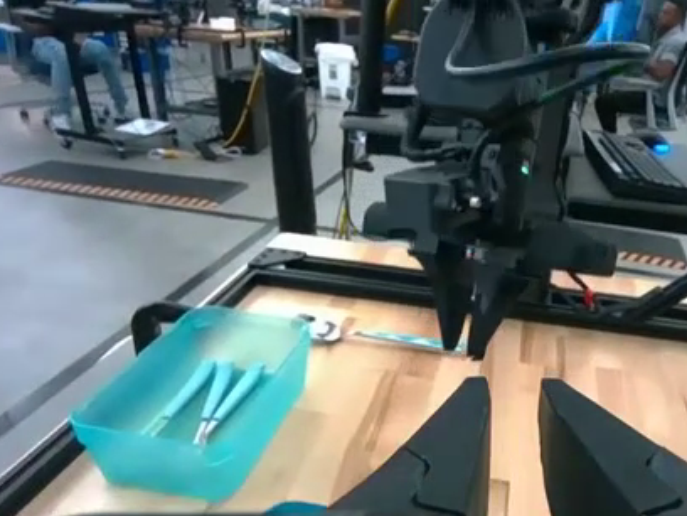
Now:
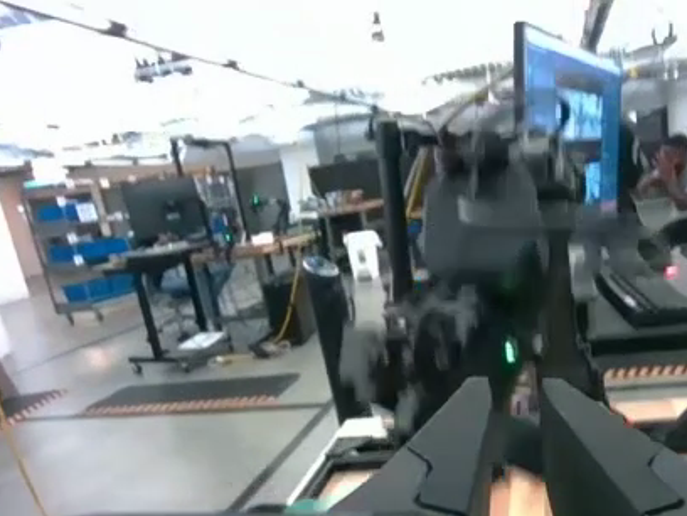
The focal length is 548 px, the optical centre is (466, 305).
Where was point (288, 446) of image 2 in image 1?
[225, 256]
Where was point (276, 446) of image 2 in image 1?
[213, 253]
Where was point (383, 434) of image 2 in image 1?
[319, 253]
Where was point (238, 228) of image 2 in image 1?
[195, 4]
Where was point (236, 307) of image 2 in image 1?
[184, 98]
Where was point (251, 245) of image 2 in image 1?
[208, 28]
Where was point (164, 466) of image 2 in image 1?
[88, 252]
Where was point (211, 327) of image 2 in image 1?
[154, 115]
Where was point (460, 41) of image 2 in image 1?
out of view
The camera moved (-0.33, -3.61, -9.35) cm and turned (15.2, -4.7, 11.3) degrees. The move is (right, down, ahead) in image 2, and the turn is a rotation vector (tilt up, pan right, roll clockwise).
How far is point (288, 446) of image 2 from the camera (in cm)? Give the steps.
In image 1: (225, 256)
Lens distortion: small
With the camera's turn undone = (225, 256) rotated by (-15.2, 4.7, -11.3) degrees = (282, 445)
Shift in x = 282 - 288 = -6 px, too small to triangulate
Depth: about 283.2 cm
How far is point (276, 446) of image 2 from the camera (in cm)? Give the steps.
In image 1: (213, 253)
Lens distortion: small
With the camera's turn undone = (213, 253) rotated by (-15.2, 4.7, -11.3) degrees = (270, 444)
Shift in x = 270 - 276 = -6 px, too small to triangulate
Depth: about 282.8 cm
